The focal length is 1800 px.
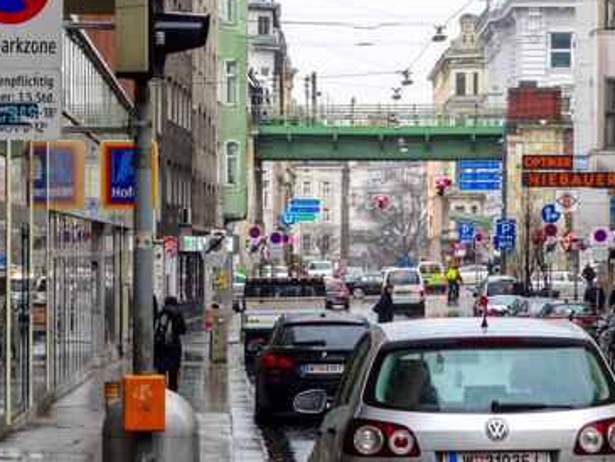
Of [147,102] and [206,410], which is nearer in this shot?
[147,102]

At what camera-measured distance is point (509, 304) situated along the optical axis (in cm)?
5516

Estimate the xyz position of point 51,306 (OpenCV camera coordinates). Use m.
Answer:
(-3.76, 1.10, 26.64)

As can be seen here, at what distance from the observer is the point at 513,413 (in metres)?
8.93

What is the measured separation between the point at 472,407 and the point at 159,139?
51.9 m

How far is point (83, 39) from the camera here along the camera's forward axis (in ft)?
104

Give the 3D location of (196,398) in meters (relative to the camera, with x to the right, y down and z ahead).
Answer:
(-1.72, 2.60, 27.98)

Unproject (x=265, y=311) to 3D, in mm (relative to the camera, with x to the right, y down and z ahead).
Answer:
(-924, 1757, 39616)

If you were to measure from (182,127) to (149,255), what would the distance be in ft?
202

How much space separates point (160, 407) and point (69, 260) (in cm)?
2203

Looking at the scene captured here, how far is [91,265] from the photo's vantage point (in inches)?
1378

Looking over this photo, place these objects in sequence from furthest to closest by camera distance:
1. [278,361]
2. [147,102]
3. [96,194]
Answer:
[96,194], [278,361], [147,102]

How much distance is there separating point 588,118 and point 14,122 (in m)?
57.3

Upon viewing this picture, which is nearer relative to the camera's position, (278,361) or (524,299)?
(278,361)

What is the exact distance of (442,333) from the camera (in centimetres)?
930

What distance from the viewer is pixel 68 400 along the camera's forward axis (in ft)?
88.6

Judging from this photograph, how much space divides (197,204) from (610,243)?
21.7m

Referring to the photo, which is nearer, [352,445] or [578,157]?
[352,445]

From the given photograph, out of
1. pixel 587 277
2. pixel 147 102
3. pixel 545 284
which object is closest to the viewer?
pixel 147 102

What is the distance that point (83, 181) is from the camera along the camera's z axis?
28355mm

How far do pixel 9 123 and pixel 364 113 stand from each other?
6827 centimetres

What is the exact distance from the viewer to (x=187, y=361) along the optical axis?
39671mm

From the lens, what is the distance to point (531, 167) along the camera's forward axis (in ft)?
193
